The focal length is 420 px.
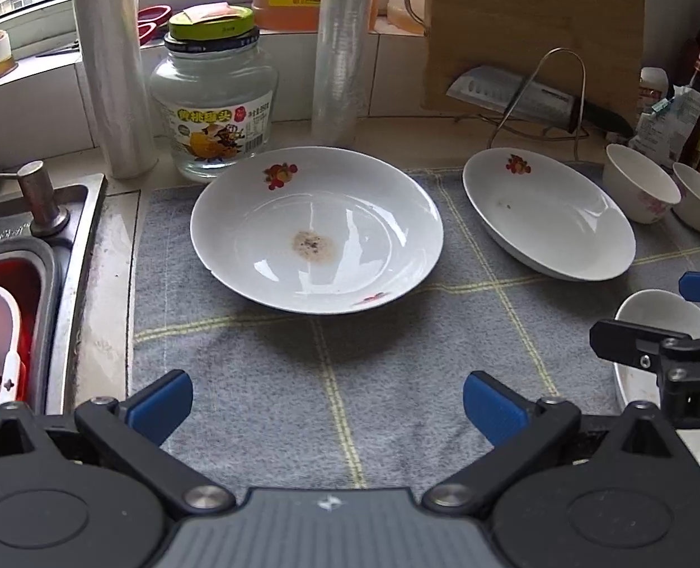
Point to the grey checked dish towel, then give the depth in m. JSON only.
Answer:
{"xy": [333, 403], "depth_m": 0.235}

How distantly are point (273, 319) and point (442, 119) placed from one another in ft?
1.22

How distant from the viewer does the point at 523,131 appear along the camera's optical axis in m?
0.49

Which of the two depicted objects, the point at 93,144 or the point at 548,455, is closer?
the point at 548,455

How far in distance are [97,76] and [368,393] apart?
33.2 centimetres

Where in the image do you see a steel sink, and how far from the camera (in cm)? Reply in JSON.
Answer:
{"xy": [76, 213], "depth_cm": 32.1}

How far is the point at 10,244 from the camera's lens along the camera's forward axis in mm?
285

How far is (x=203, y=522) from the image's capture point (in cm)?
5.2

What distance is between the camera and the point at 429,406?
0.24 metres

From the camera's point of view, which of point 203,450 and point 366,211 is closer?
point 203,450

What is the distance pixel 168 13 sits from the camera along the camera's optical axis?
34.1cm

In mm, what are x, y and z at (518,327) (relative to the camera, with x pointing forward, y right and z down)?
(287, 124, 32)

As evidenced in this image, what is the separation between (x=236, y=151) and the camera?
1.126ft

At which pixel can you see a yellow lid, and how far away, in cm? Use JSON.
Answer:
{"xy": [208, 25], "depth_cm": 26.0}

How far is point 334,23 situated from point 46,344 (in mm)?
352

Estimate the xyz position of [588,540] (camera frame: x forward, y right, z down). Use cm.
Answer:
(4.5, 3.5, 3.7)

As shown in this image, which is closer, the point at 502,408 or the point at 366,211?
the point at 502,408

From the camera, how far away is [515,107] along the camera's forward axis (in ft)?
1.31

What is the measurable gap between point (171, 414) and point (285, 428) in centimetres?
11.2

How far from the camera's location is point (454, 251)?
0.33 m
